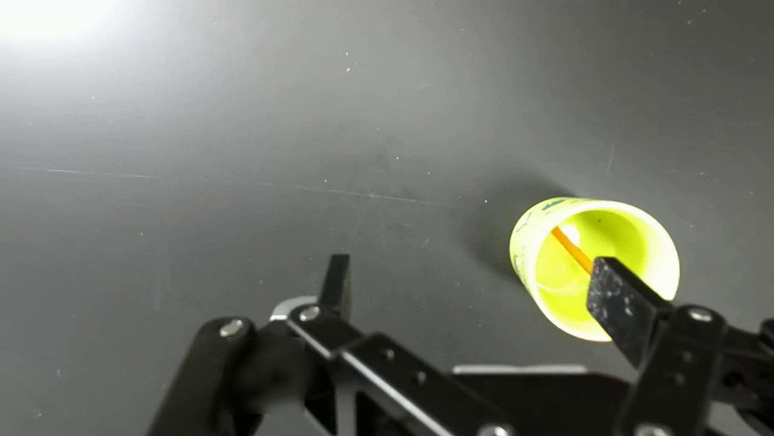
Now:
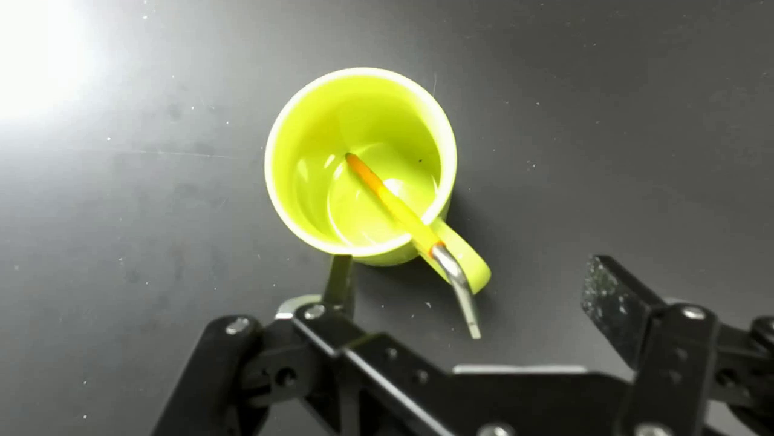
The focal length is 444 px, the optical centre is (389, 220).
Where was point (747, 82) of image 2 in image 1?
out of view
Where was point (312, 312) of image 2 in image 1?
on the gripper
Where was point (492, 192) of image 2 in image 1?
hidden
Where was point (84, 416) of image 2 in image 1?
hidden
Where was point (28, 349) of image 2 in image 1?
hidden
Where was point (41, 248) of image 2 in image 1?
[278, 267]
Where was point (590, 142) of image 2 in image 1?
[741, 211]
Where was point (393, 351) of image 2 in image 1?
on the gripper
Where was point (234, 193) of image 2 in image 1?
[436, 233]
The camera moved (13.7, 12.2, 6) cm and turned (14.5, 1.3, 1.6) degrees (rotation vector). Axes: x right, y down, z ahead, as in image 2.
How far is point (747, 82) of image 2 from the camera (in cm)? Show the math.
In image 1: out of view, so can't triangulate
Depth ≈ 27.4 cm
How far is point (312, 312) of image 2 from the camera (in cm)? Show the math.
In image 1: it moves with the camera, so can't triangulate
Depth ≈ 11.6 cm
